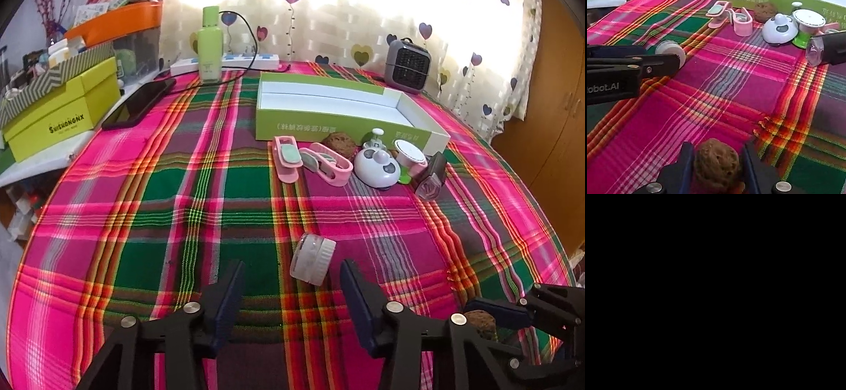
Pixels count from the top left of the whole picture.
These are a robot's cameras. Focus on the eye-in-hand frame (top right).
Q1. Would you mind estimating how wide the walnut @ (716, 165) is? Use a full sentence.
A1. The real-world width of the walnut @ (716, 165) is close to 1.0 in.

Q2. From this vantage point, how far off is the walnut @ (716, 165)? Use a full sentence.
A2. The depth of the walnut @ (716, 165) is 3.8 in.

